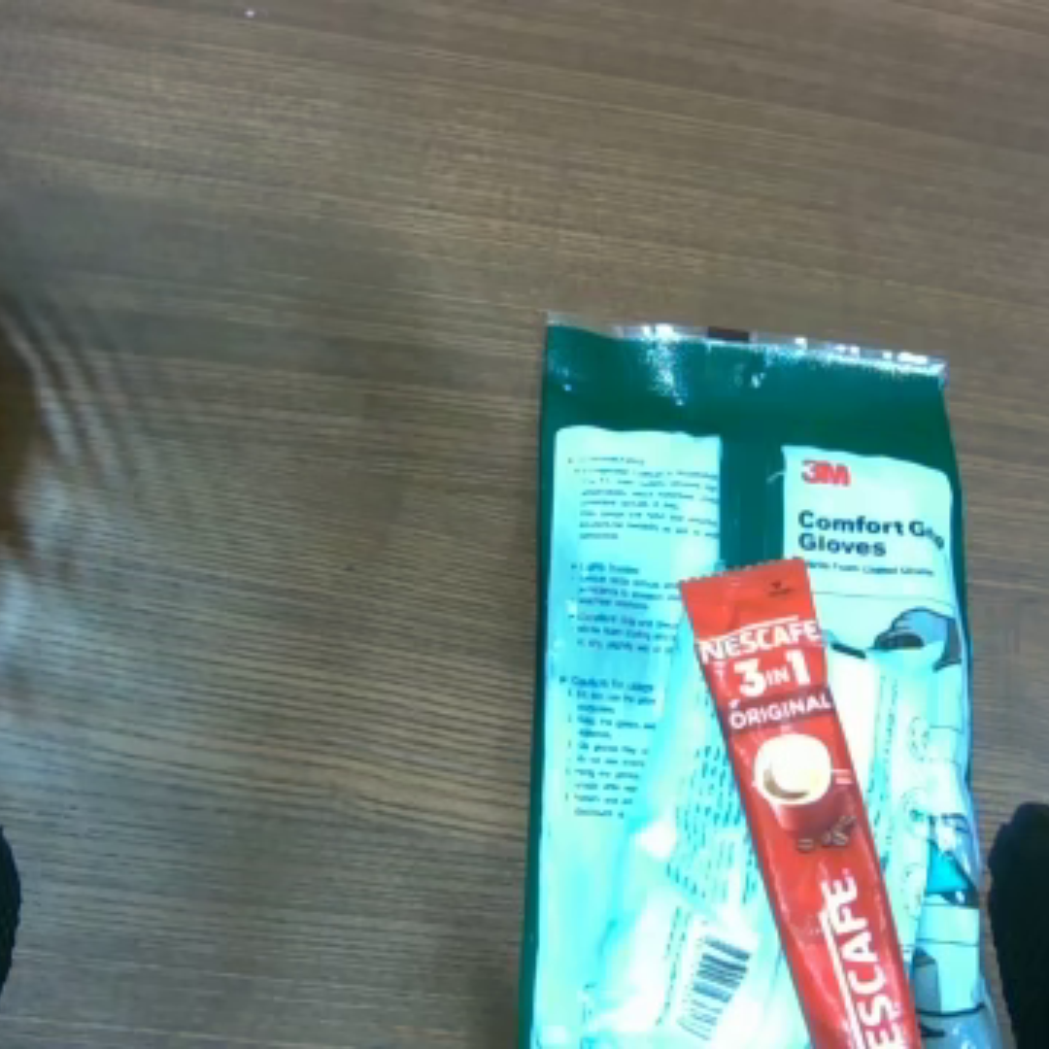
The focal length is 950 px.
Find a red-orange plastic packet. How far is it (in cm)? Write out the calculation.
Position in the image: (750, 607)
Edges: (749, 827), (862, 799)
Apparent span = sqrt((862 - 749)^2 + (827 - 799)^2) = 116 px
True span: about 2.7 cm
Distance = focal length * true span / apparent span = 950 * 2.7 / 116 = 22.1 cm
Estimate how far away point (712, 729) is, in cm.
24.1
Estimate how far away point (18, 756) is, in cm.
25.6
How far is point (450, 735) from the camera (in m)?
0.271
